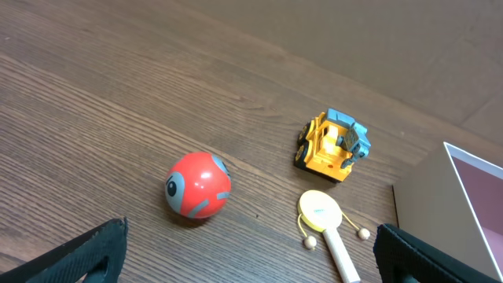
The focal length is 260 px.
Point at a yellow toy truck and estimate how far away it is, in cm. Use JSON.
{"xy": [332, 141], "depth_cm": 29.5}
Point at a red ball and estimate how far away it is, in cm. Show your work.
Position in the image: (198, 180)
Opposite edges: (198, 152), (198, 218)
Size in the image = 218 - 152 = 66 px
Actual size ≈ 5.5 cm
Distance = focal length × actual size / size in the image = 260 × 5.5 / 66 = 21.7 cm
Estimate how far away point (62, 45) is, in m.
0.35
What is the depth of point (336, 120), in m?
0.31
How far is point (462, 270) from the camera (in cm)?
6.1
